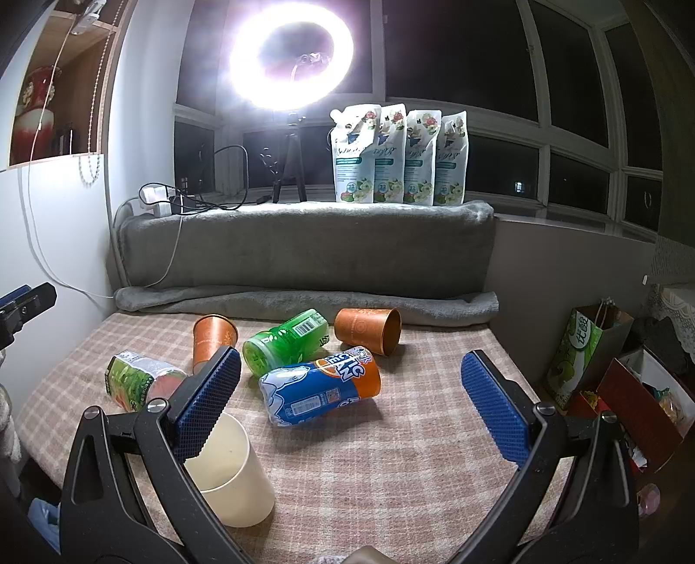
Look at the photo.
What's the length of the vector from the checked tablecloth at (391, 456) to the spot at pixel (246, 322) in m? If it isn't there, say "none".
=> 0.350
How far does the spot at pixel (181, 342) sit from the green bottle at (285, 341) in m? If it isn't there, say "none".
=> 0.223
The spot at pixel (394, 496) vs the spot at pixel (200, 334): is the first one nearer the camera?
=> Yes
Which is at a greater distance from the camera, the spot at pixel (405, 88) or the spot at pixel (148, 273)?
=> spot at pixel (405, 88)
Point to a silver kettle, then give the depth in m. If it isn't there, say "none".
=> none
From where this photo was taken, how far away is the blue-and-orange bottle in m? If it isn't there, say "none".
=> 0.252
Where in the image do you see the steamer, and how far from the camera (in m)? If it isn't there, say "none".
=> none
